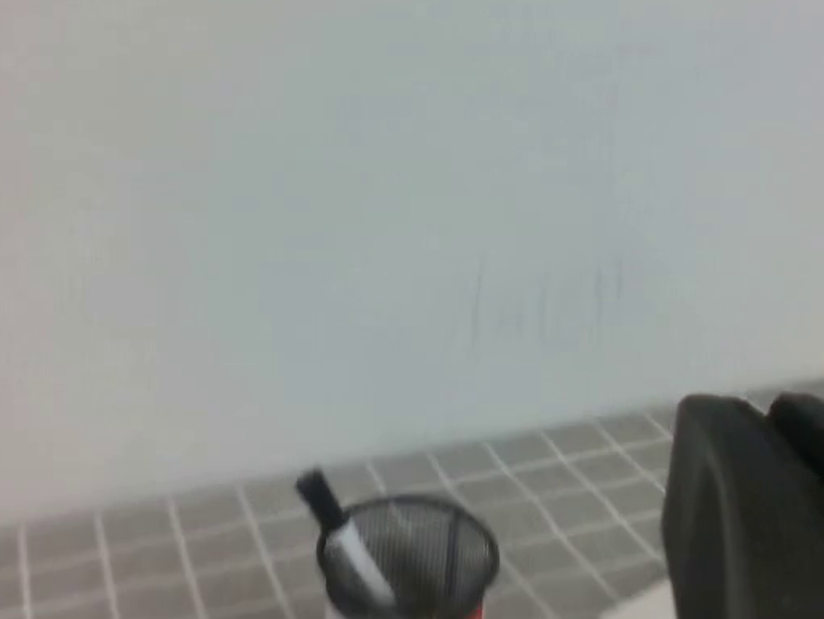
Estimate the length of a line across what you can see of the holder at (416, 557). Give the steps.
Physical size: about 8.9 cm
Opposite edges: (320, 565), (497, 565)
Size in pixels = 497 - 320 = 177 px
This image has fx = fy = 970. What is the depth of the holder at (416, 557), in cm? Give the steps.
Depth = focal length * physical size / size in pixels = 970 * 8.9 / 177 = 48.8 cm
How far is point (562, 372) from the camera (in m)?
0.77
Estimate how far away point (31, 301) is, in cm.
60.4
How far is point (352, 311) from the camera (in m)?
0.68
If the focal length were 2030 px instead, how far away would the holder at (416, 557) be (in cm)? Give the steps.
Depth = focal length * physical size / size in pixels = 2030 * 8.9 / 177 = 102.1 cm
